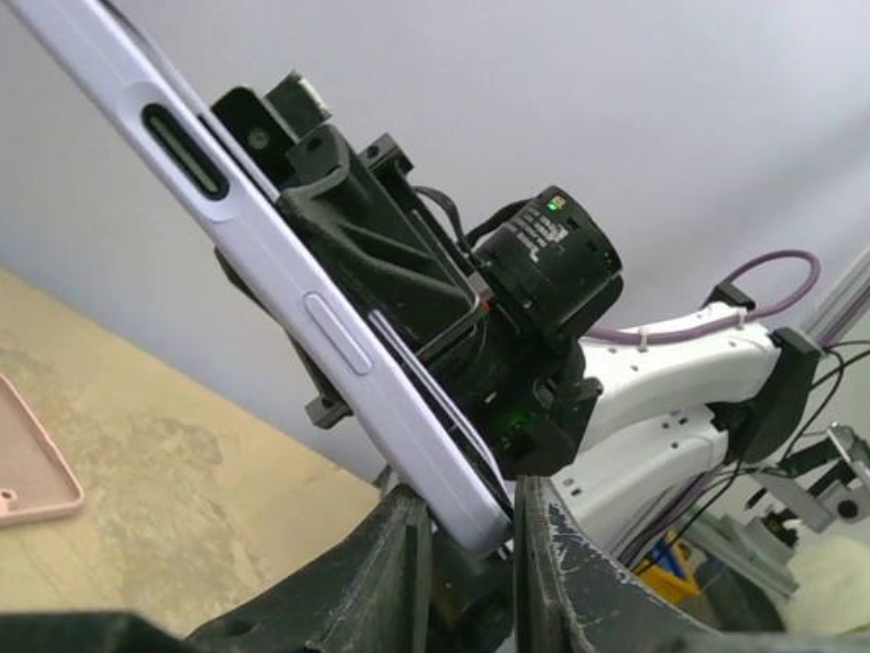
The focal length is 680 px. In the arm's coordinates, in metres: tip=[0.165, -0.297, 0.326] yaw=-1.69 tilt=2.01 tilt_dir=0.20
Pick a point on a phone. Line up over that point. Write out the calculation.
Phone: at (125, 74)
Spot straight below the gripper: (476, 495)
Gap right in the image: about -0.094 m
Gap up in the image: about -0.011 m, ignoring height (the point only appears above the landing spot because of the viewpoint)
Image right, in the arm's axes = (cos(yaw), sin(yaw)) = (cos(-1.69), sin(-1.69)) = (-0.119, -0.993)
Image up, in the arm's axes = (-sin(yaw), cos(yaw)) = (0.993, -0.119)
Move = gap right * image right + gap up * image up = -0.094 * (-0.119, -0.993) + (-0.011) * (0.993, -0.119) = (0.000, 0.095) m
Goal = tip + move = (0.165, -0.297) + (0.000, 0.095) = (0.165, -0.202) m
Distance to move = sqrt(0.000^2 + 0.095^2) = 0.095 m
Lined up before moving (within 0.02 m)? 0.095 >= 0.02, so no
